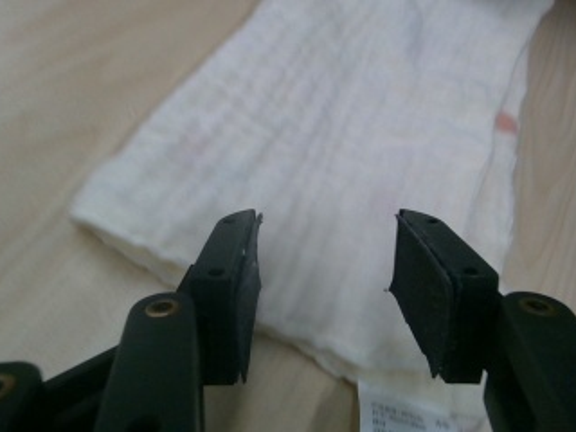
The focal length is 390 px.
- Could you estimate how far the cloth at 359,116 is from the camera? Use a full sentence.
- The cloth at 359,116 appears at a camera distance of 18.3 cm.
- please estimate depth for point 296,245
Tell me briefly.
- Looking through the camera, point 296,245 is about 14.4 cm away.
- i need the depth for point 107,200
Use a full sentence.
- The distance between the camera and point 107,200 comes out to 13.4 cm.
